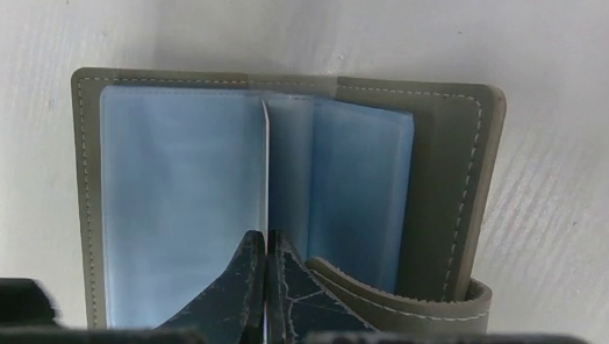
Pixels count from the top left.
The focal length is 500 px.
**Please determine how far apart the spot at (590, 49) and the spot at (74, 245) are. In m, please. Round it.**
0.20 m.

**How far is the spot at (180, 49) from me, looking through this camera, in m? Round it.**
0.18 m.

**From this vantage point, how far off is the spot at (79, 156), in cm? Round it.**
20 cm.

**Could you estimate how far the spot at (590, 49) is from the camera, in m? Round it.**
0.15 m.

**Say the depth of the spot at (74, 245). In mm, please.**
211 mm.

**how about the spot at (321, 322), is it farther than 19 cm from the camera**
No.

